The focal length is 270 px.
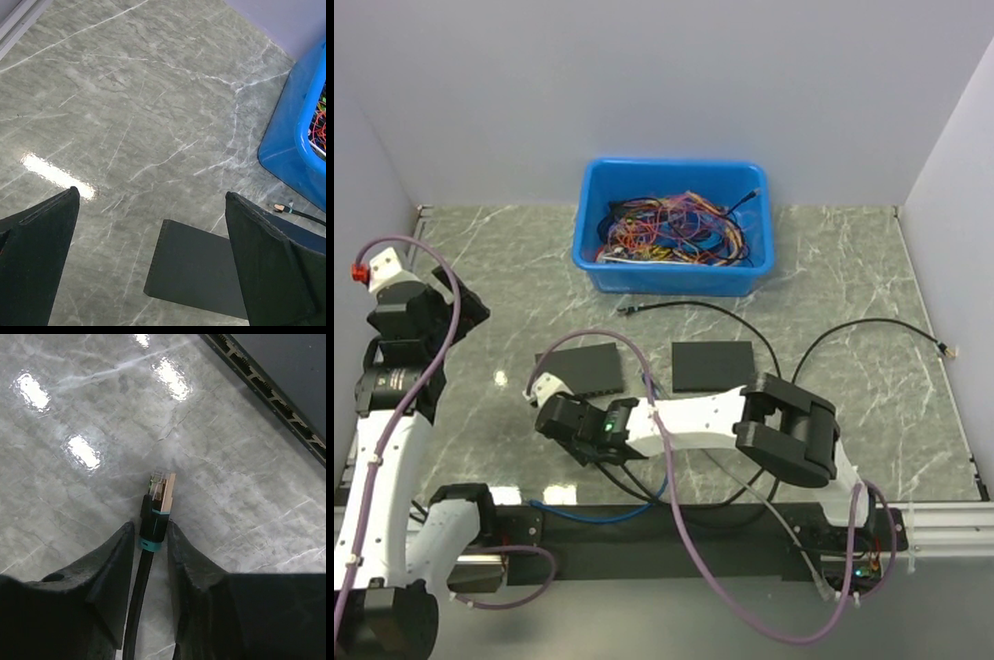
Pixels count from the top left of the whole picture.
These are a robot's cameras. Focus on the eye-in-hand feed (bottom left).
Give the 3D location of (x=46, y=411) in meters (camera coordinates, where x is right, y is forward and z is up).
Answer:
(-0.060, 0.134, 0.044)

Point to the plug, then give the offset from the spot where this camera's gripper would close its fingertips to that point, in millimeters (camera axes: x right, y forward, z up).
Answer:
[161,489], offset (7, -13, 21)

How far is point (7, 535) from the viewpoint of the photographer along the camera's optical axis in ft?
0.491

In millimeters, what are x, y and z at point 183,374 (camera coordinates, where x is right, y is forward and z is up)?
(10, 133, 61)

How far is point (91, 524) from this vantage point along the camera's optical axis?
0.150m

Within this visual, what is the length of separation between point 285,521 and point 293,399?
70mm

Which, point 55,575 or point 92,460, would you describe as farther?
point 92,460

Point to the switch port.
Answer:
[288, 411]

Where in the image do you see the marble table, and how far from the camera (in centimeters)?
(4,504), 14.5 centimeters

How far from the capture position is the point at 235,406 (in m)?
0.138

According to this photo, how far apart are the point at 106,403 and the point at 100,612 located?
10.1cm

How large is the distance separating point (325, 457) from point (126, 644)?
156mm

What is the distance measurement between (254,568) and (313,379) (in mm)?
105

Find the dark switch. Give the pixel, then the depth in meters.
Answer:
[324, 368], 0.112 meters

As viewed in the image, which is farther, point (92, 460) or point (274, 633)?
point (92, 460)

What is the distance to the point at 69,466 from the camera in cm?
14.2

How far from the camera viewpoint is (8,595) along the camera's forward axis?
3.5 cm

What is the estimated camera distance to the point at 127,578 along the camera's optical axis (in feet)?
0.428

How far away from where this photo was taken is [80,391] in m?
0.133

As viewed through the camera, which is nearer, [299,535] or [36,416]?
[36,416]

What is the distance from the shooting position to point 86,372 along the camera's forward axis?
131 millimetres
